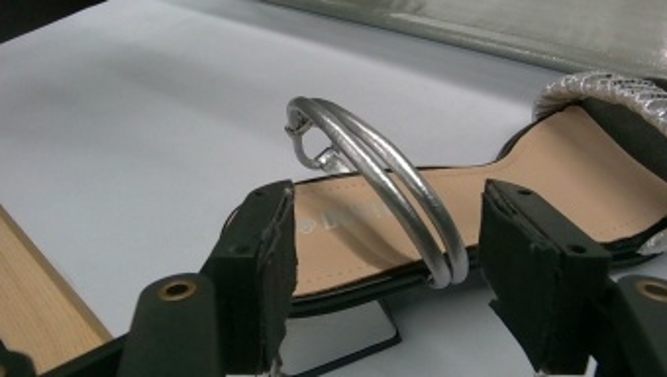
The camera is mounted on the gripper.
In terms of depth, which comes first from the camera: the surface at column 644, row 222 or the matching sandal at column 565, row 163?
the surface at column 644, row 222
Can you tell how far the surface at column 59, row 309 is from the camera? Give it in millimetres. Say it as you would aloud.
two hundred twenty-nine millimetres
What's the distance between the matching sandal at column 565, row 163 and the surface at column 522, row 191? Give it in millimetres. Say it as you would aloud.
one hundred twenty-four millimetres
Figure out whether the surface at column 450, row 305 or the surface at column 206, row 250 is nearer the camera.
the surface at column 450, row 305
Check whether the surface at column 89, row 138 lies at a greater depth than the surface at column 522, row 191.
yep
